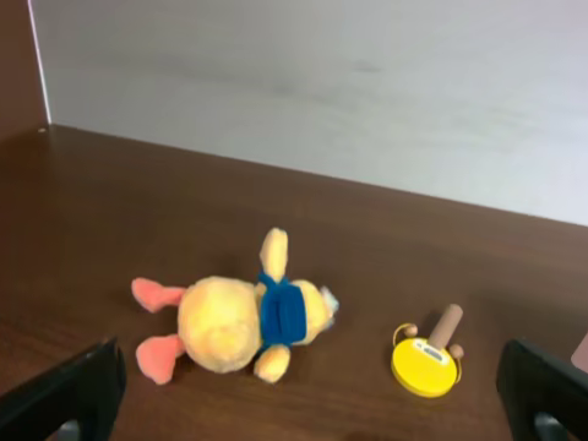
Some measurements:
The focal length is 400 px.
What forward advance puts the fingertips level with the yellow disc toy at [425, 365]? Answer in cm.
16.0
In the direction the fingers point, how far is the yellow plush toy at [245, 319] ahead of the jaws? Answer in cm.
14.4
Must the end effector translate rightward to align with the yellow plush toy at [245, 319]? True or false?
false
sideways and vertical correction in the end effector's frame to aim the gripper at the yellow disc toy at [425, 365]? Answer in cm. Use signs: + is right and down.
(8.9, 16.7)
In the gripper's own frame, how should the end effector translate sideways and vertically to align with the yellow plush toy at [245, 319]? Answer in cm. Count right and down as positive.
(-4.6, 10.7)
